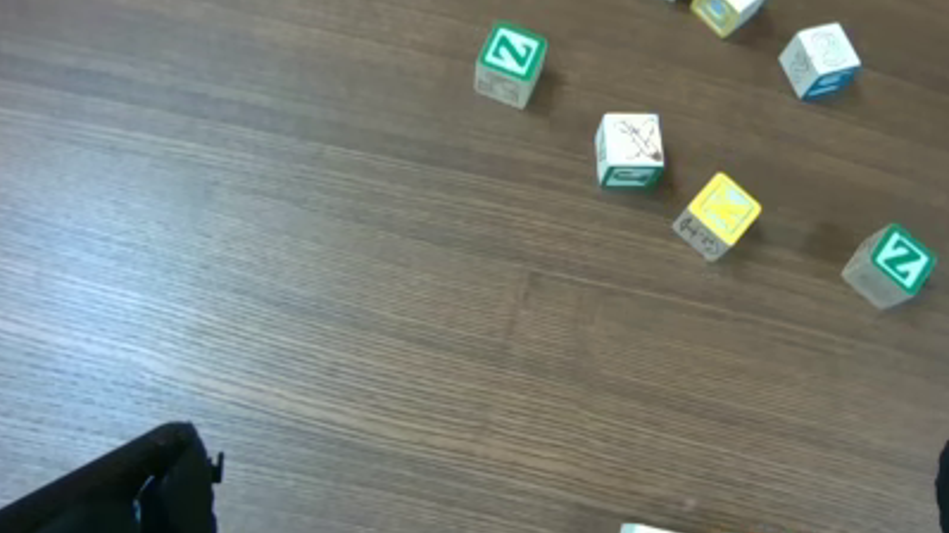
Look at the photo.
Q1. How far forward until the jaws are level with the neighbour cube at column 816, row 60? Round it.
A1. 36 cm

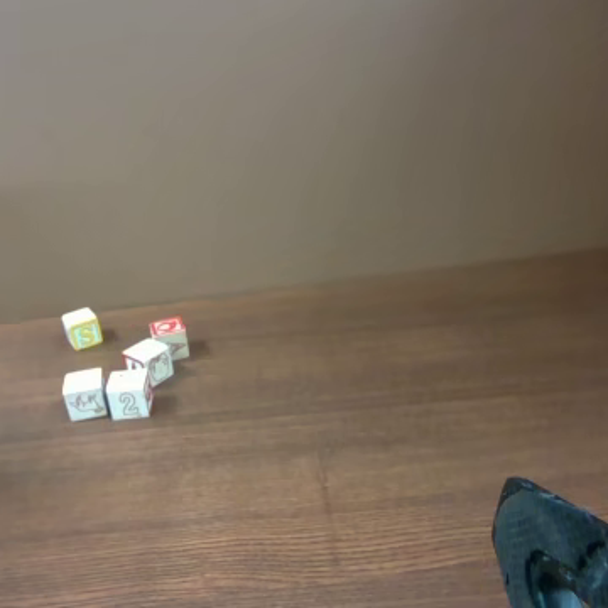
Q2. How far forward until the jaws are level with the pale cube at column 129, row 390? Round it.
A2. 29 cm

